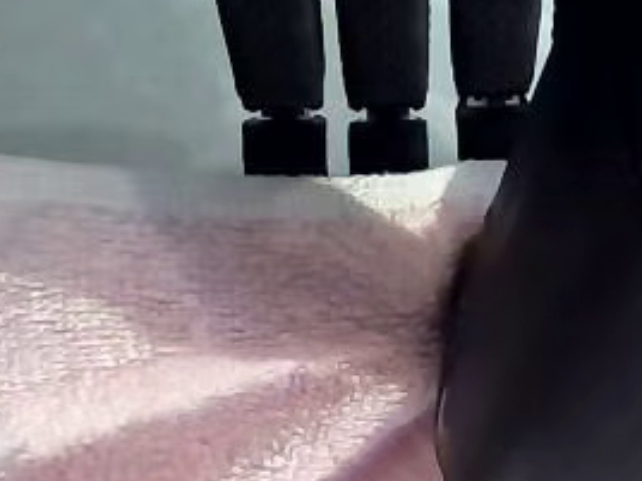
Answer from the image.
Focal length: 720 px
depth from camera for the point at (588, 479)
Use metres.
0.075
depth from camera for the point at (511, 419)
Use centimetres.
7.6
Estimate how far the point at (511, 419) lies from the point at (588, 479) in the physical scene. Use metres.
0.011
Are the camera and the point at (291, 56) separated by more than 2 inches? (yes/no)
yes
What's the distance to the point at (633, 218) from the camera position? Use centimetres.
5.6
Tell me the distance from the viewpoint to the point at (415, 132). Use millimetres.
123
